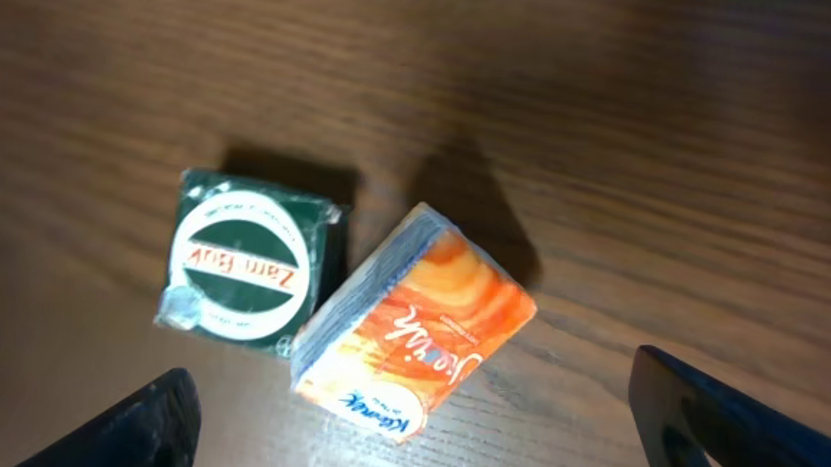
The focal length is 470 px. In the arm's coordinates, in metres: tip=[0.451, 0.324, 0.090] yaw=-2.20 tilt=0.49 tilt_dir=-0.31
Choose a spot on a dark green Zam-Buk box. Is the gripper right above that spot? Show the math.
Dark green Zam-Buk box: at (253, 230)
Going straight down, the gripper lands at: (429, 345)
Offset right in the picture ≈ -0.068 m
Offset up in the picture ≈ 0.037 m
Picture right, in the arm's axes = (cos(yaw), sin(yaw)) = (cos(-2.20), sin(-2.20)) = (-0.589, -0.808)
Picture up, in the arm's axes = (-sin(yaw), cos(yaw)) = (0.808, -0.589)
Move = offset right × picture right + offset up × picture up = -0.068 × (-0.589, -0.808) + 0.037 × (0.808, -0.589) = (0.070, 0.033) m
Goal = tip + move = (0.451, 0.324) + (0.070, 0.033) = (0.521, 0.357) m
Distance to move = √(0.070² + 0.033²) = 0.077 m
Lined up (within 0.02 m)? 0.077 ≥ 0.02, so no
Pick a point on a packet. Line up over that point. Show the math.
Packet: at (429, 305)
Going straight down, the gripper lands at: (429, 345)
Offset right in the picture ≈ 0.000 m
Offset up in the picture ≈ 0.014 m
Picture right, in the arm's axes = (cos(yaw), sin(yaw)) = (cos(-2.20), sin(-2.20)) = (-0.589, -0.808)
Picture up, in the arm's axes = (-sin(yaw), cos(yaw)) = (0.808, -0.589)
Move = offset right × picture right + offset up × picture up = 0.000 × (-0.589, -0.808) + 0.014 × (0.808, -0.589) = (0.011, -0.008) m
Goal = tip + move = (0.451, 0.324) + (0.011, -0.008) = (0.462, 0.316) m
Distance to move = √(0.011² + (-0.008)²) = 0.014 m
Lined up already (within 0.02 m)? 0.014 < 0.02, so yes
